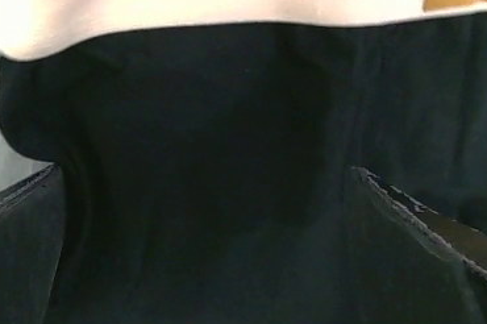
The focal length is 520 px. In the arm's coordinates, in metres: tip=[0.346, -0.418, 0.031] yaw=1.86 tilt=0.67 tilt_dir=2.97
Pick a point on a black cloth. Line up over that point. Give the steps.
Black cloth: pixel (205, 144)
Spot straight below the gripper: (193, 159)
Offset right in the image ≈ 0.005 m
Offset up in the image ≈ 0.005 m
Image right, in the arm's axes = (cos(yaw), sin(yaw)) = (cos(1.86), sin(1.86)) = (-0.285, 0.958)
Image up, in the arm's axes = (-sin(yaw), cos(yaw)) = (-0.958, -0.285)
Move = offset right × image right + offset up × image up = 0.005 × (-0.285, 0.958) + 0.005 × (-0.958, -0.285) = (-0.006, 0.003) m
Target = tip + move = (0.346, -0.418) + (-0.006, 0.003) = (0.340, -0.415) m
Length of the move = √((-0.006)² + 0.003²) = 0.007 m
Lined up before moving (within 0.02 m)? 0.007 < 0.02, so yes
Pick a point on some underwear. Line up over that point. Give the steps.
Underwear: pixel (217, 52)
Spot straight below the gripper: (193, 159)
Offset right in the image ≈ 0.008 m
Offset up in the image ≈ 0.033 m
Image right, in the arm's axes = (cos(yaw), sin(yaw)) = (cos(1.86), sin(1.86)) = (-0.285, 0.958)
Image up, in the arm's axes = (-sin(yaw), cos(yaw)) = (-0.958, -0.285)
Move = offset right × image right + offset up × image up = 0.008 × (-0.285, 0.958) + 0.033 × (-0.958, -0.285) = (-0.034, -0.002) m
Target = tip + move = (0.346, -0.418) + (-0.034, -0.002) = (0.312, -0.420) m
Length of the move = √((-0.034)² + (-0.002)²) = 0.034 m
Lined up before moving (within 0.02 m)? 0.034 ≥ 0.02, so no
